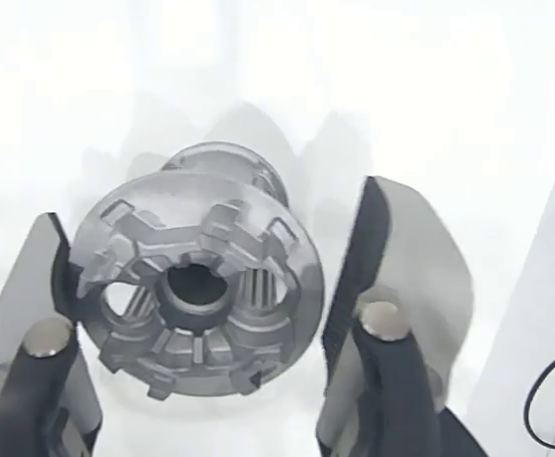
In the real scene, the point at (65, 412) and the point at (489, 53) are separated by 13.6 centimeters, point to point.
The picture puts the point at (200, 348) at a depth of 11.9 centimeters.
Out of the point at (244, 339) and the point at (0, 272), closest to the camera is the point at (244, 339).
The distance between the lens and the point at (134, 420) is 20.0 centimeters.
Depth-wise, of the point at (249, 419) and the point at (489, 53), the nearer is the point at (489, 53).
